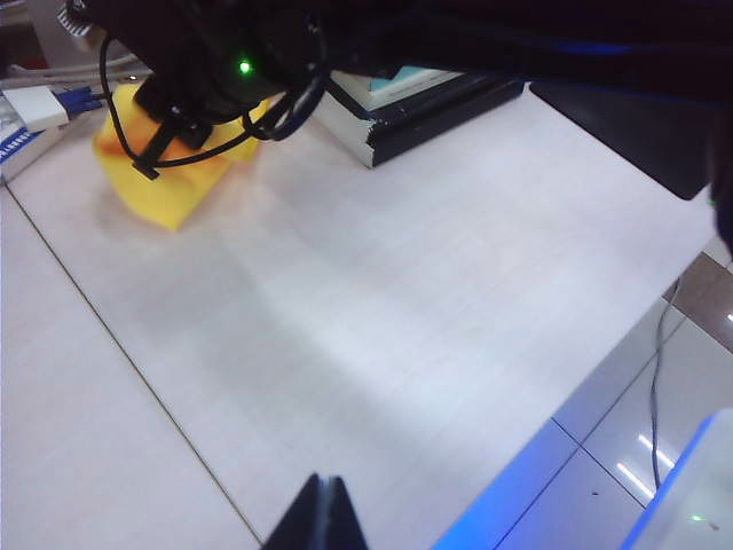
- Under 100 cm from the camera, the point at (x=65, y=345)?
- yes
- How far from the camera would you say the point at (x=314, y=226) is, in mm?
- 540 mm
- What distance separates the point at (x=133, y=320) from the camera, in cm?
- 44.5 cm
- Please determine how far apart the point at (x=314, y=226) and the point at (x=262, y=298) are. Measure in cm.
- 10.2 cm
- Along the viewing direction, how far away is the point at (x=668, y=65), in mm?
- 236 mm
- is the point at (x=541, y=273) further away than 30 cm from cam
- yes
